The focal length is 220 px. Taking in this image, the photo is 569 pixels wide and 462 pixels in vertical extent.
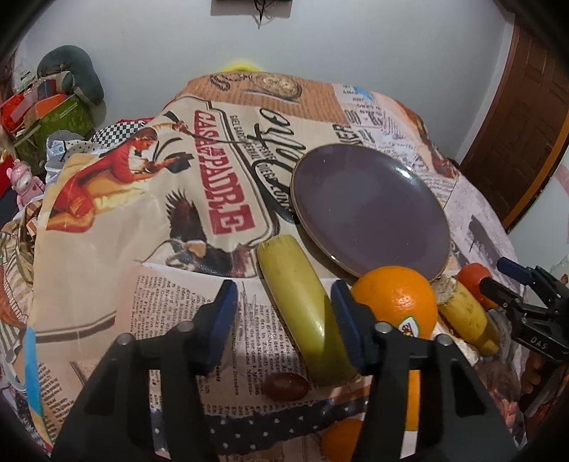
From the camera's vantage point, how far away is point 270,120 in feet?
1.144

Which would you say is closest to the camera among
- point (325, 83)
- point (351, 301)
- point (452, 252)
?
point (351, 301)

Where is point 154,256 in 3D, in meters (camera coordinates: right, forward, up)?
(-0.104, 0.152, -0.022)

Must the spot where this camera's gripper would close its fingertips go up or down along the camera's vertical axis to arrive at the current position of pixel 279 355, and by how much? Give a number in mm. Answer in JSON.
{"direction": "down", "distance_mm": 50}

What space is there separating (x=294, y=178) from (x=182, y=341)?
0.175m

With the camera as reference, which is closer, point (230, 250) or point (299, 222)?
point (230, 250)

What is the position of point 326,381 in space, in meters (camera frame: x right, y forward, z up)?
(0.024, 0.103, -0.089)

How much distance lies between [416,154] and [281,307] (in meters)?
0.390

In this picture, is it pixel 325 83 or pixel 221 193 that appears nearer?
pixel 221 193

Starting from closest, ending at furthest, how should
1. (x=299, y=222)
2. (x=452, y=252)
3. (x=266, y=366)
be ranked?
(x=266, y=366) → (x=299, y=222) → (x=452, y=252)

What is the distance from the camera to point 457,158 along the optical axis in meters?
1.646

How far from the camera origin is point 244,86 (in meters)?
0.378

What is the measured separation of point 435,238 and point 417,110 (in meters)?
1.635

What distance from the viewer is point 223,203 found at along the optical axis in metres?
0.194

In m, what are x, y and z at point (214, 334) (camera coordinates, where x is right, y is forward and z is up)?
(-0.028, 0.078, -0.042)

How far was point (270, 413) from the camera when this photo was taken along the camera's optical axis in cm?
9.9

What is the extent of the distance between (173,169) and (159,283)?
12.7cm

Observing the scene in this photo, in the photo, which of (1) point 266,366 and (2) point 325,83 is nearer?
(1) point 266,366

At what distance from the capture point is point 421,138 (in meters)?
0.395

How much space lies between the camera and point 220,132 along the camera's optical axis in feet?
0.978

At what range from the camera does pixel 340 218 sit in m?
0.208

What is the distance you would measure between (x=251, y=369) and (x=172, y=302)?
0.072m

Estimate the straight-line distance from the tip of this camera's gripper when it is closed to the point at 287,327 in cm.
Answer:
3.6

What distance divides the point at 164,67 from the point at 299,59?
0.764 m

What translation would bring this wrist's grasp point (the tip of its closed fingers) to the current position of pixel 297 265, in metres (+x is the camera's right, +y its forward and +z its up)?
(0.008, 0.014, 0.010)

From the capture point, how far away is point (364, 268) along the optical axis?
16.8 centimetres

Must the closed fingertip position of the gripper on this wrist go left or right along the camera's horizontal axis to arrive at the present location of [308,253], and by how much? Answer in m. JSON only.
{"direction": "right", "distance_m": 0.019}
